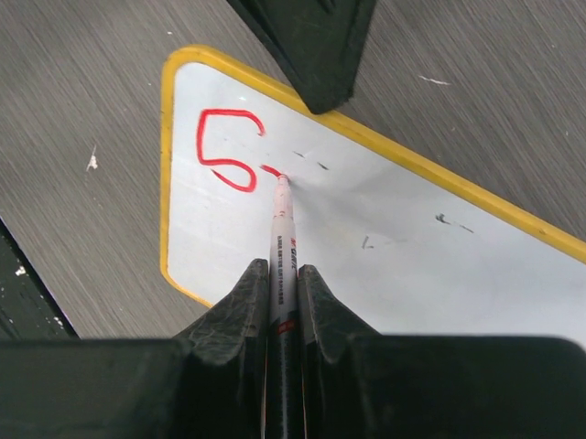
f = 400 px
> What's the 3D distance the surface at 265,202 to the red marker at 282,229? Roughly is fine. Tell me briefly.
About 4 centimeters.
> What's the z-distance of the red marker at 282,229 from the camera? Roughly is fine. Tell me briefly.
I'd estimate 15 centimeters.
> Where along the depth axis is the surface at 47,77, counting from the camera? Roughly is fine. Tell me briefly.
About 34 centimeters from the camera.
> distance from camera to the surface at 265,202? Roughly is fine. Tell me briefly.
About 19 centimeters.
